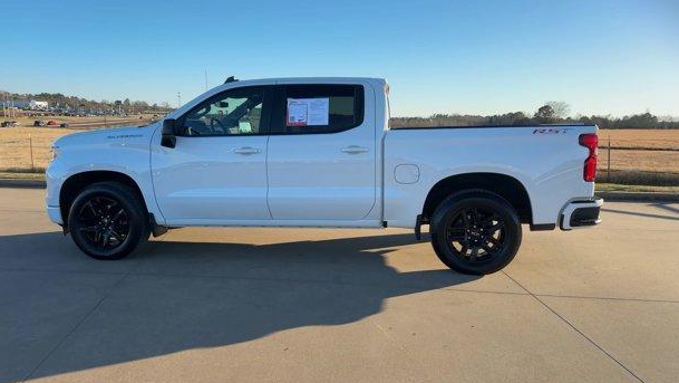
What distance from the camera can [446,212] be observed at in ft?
16.9

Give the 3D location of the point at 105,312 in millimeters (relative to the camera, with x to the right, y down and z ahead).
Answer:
(-1917, 986, 4191)

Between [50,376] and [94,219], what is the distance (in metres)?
2.88

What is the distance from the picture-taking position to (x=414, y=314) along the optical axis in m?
4.25

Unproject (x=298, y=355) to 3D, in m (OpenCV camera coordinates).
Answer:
(-0.28, 1.12, 3.50)

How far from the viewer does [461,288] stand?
490 centimetres

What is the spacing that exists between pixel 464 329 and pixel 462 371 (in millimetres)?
669

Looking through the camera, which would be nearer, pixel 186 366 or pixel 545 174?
pixel 186 366

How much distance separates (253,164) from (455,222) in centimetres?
218

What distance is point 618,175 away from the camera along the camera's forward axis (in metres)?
12.9

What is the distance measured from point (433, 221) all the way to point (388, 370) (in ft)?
7.20

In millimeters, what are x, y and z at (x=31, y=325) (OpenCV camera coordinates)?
(-2361, 1026, 3921)

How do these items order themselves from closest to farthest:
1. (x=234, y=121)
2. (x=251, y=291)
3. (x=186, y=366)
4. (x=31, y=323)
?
(x=186, y=366), (x=31, y=323), (x=251, y=291), (x=234, y=121)

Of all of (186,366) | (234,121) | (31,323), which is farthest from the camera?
(234,121)

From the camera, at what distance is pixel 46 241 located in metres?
6.53

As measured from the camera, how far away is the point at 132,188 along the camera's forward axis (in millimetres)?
5732

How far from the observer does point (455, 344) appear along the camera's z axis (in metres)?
3.70

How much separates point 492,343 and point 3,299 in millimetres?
4085

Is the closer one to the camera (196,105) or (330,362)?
(330,362)

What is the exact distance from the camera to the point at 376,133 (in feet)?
17.4

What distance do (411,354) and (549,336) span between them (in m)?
1.11

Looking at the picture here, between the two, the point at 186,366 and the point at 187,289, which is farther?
the point at 187,289

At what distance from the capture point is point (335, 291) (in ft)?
15.6
